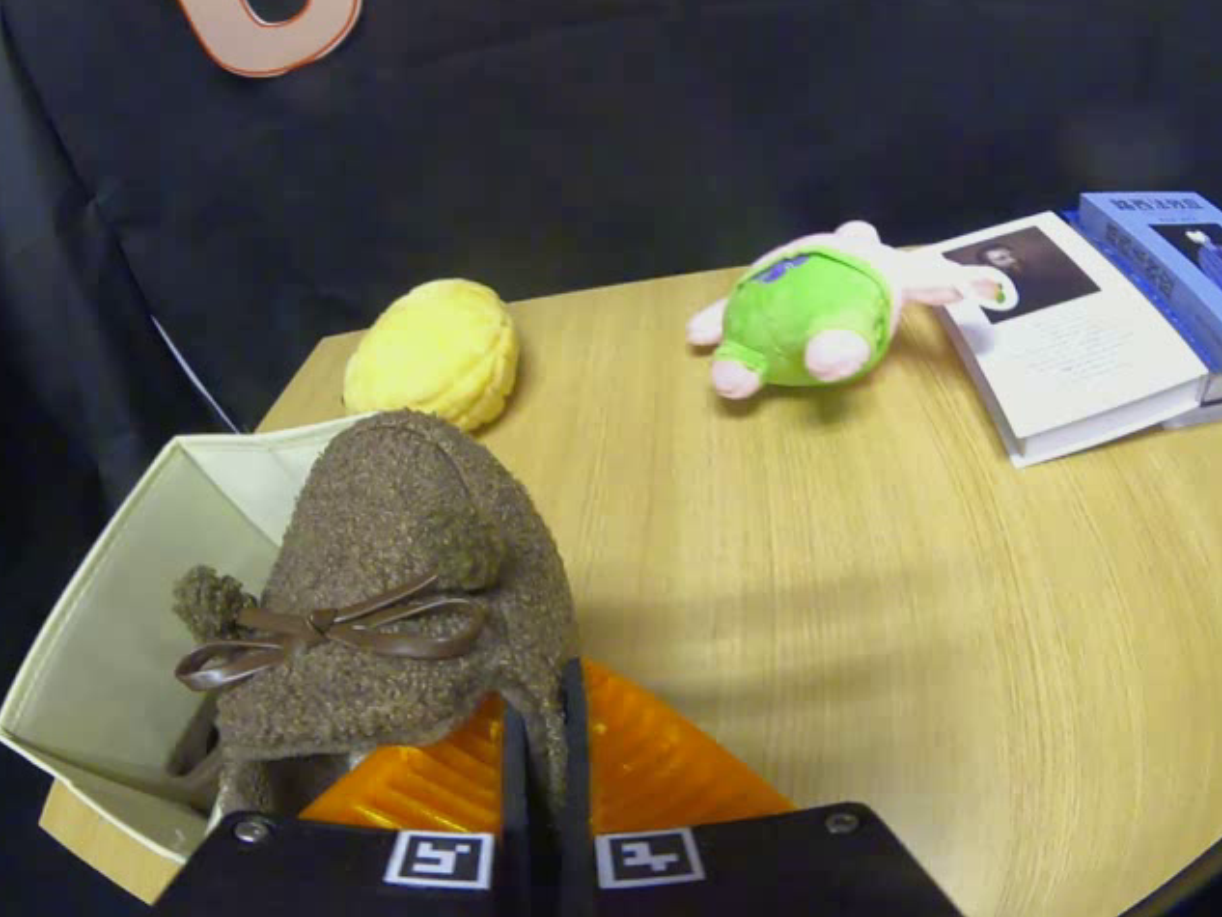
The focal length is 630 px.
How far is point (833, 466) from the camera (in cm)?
39.7
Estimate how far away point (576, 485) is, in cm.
45.7
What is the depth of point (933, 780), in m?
0.215
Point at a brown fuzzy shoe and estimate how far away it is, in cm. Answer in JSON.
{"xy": [396, 589], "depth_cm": 12.9}
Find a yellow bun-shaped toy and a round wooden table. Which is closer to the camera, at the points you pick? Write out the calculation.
Yellow bun-shaped toy: at (435, 352), depth ≈ 50.1 cm
Round wooden table: at (995, 647), depth ≈ 25.8 cm
Compare the depths: 25.8 < 50.1
Closer to the camera: round wooden table
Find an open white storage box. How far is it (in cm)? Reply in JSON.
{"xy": [116, 628], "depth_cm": 28.4}
